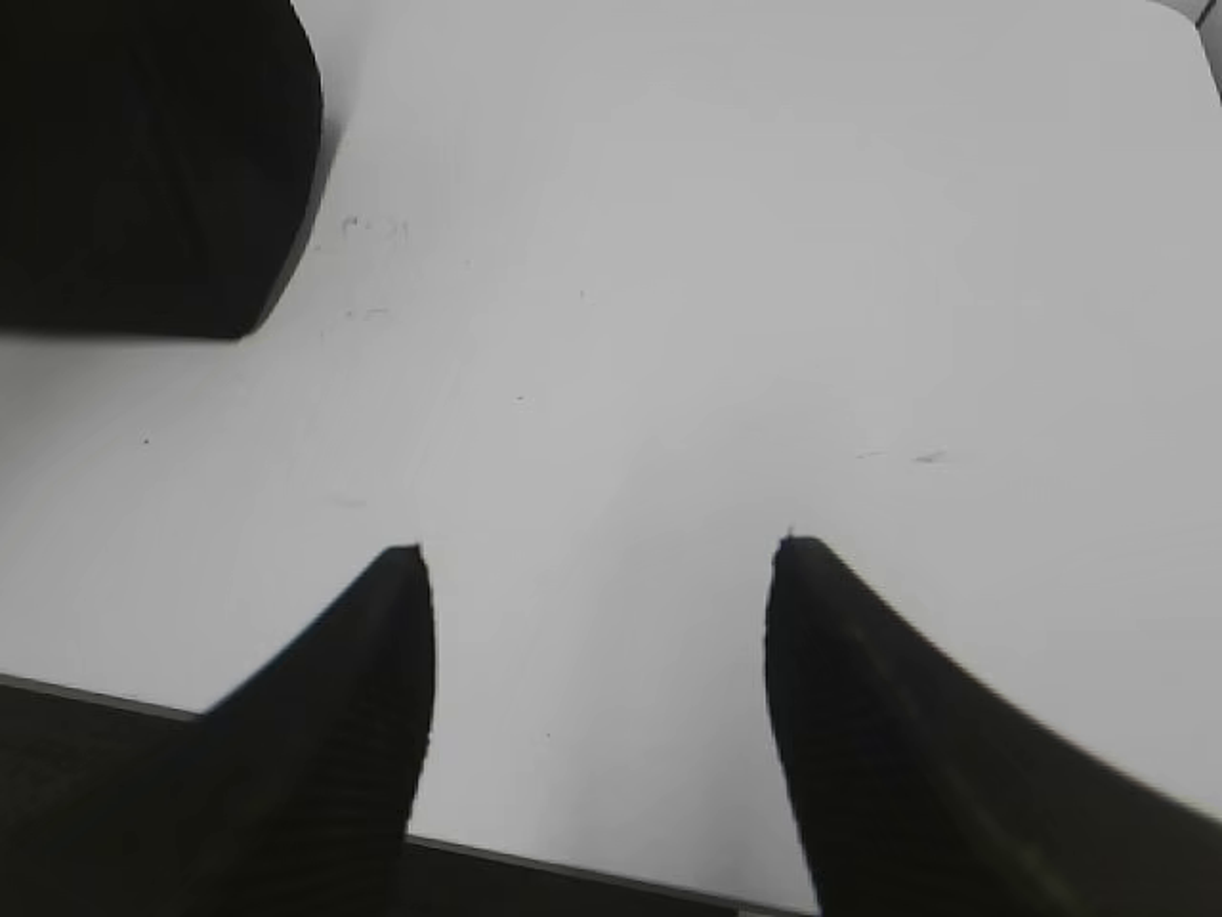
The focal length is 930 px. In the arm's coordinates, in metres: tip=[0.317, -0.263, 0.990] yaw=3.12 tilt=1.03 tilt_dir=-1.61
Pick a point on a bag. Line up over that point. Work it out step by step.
Bag: at (134, 174)
Going straight down, the gripper lands at: (574, 888)
Error right in the picture ≈ -0.148 m
Error up in the picture ≈ 0.199 m
Picture right, in the arm's axes = (cos(yaw), sin(yaw)) = (cos(3.12), sin(3.12)) = (-1.000, 0.022)
Picture up, in the arm's axes = (-sin(yaw), cos(yaw)) = (-0.022, -1.000)
Move = error right × picture right + error up × picture up = -0.148 × (-1.000, 0.022) + 0.199 × (-0.022, -1.000) = (0.144, -0.202) m
New position = tip + move = (0.317, -0.263) + (0.144, -0.202) = (0.461, -0.465) m
Length of the move = √(0.144² + (-0.202)²) = 0.248 m
Lined up to begin with (within 0.02 m)? 0.248 ≥ 0.02, so no
